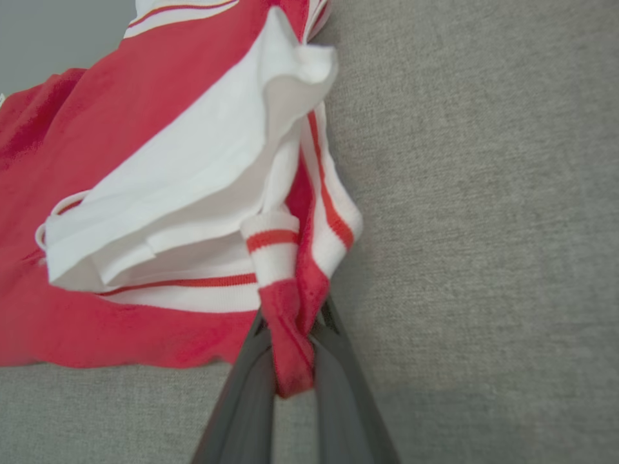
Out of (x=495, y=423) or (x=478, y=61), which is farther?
(x=478, y=61)

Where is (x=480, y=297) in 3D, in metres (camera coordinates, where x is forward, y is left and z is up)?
(0.090, -0.047, -0.018)

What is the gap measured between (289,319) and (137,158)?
0.087m

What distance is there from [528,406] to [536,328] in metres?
0.019

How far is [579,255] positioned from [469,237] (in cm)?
2.6

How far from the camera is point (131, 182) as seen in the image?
0.360ft

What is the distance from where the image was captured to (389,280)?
0.101 metres

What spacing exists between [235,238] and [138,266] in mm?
34

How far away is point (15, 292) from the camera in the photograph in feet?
0.535

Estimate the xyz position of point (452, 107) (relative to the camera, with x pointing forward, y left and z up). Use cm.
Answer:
(11.7, -5.2, 4.5)

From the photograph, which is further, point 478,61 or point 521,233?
point 478,61

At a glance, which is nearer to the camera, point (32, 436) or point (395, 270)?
point (395, 270)

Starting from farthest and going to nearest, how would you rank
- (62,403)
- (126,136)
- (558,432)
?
(126,136) > (62,403) > (558,432)

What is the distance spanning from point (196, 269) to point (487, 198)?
99 millimetres

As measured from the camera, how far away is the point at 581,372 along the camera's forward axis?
76 mm

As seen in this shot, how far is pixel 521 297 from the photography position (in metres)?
0.087

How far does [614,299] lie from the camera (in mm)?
79

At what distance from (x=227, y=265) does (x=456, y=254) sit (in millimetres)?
75

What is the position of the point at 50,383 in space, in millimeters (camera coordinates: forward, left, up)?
(145, 127, -75)

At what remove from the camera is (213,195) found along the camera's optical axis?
0.289 ft

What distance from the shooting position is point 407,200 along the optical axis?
109 mm

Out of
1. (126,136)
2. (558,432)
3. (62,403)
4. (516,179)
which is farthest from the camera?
(126,136)

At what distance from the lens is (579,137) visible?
0.096m
